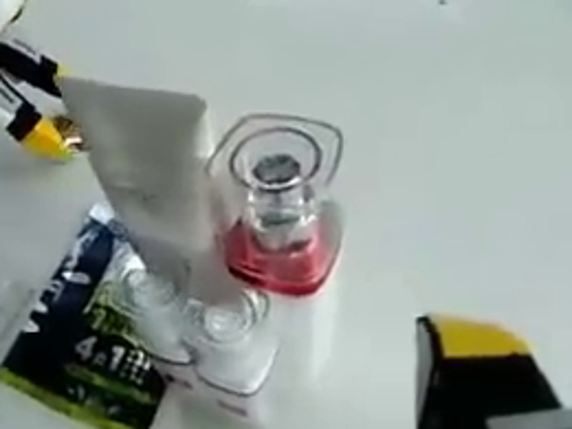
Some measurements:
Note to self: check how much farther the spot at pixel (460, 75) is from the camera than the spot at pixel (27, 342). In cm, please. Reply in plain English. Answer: 14.7 cm behind.
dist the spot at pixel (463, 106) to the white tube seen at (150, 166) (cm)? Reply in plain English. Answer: Roughly 32.7 cm.
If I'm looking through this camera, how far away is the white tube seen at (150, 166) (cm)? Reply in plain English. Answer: 14.6 cm from the camera.
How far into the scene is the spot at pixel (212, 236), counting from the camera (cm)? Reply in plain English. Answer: 16.5 cm, roughly.
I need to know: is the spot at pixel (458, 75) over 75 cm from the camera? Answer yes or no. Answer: No
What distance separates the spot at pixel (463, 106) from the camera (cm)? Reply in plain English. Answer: 38.9 cm from the camera.
